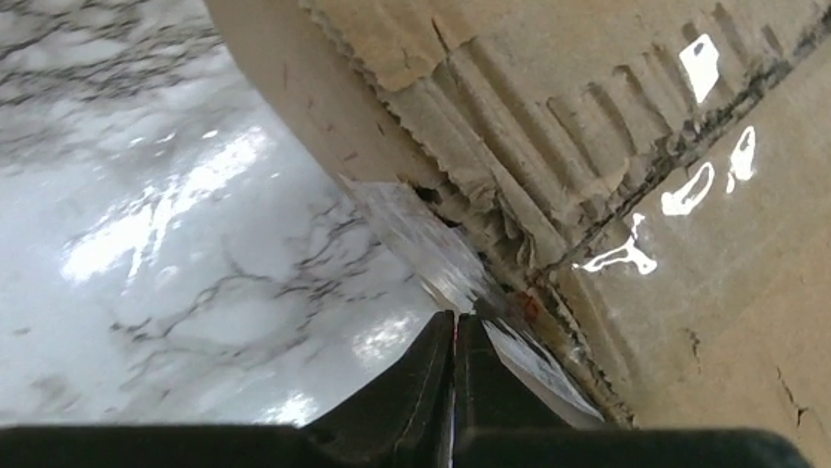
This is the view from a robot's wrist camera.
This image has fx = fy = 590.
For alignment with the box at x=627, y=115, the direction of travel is right.
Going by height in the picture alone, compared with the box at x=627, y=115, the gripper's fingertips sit lower.
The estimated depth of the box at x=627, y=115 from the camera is 9.0 cm.
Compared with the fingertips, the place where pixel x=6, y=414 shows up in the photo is lower.
